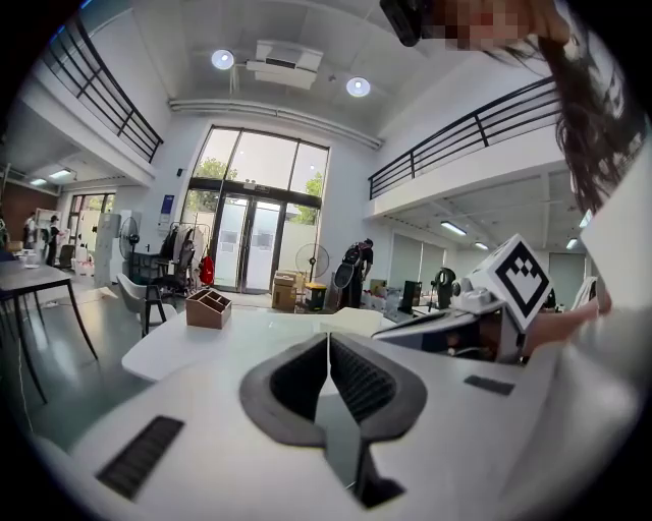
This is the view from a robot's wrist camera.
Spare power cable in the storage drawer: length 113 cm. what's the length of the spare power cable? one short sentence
The spare power cable is 113 cm long.
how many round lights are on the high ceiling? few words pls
two round lights
Give an estimate of the distance between the surface at (x=357, y=139) and the organiser at (x=209, y=308). In feet, please.
Approximately 16.4 feet.
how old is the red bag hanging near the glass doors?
can't tell from a photo
Which is at less depth: the surface at (x=193, y=275) or the organiser at (x=209, y=308)?
The organiser at (x=209, y=308).
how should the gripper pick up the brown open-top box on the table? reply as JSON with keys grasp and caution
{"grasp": "pinch one upright side wall from above", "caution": "keep it level and don't squeeze hard"}
